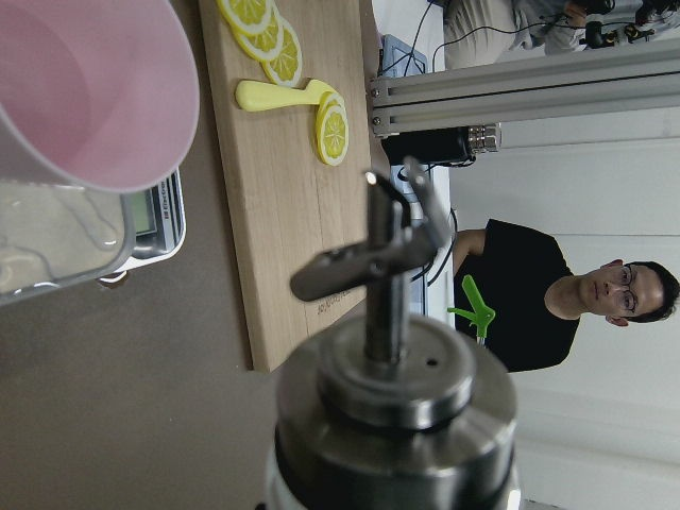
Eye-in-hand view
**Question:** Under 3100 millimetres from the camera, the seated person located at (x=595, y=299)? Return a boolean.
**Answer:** true

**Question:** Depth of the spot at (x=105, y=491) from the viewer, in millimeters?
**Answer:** around 292 millimetres

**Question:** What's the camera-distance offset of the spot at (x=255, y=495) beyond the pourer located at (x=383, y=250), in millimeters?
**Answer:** around 258 millimetres

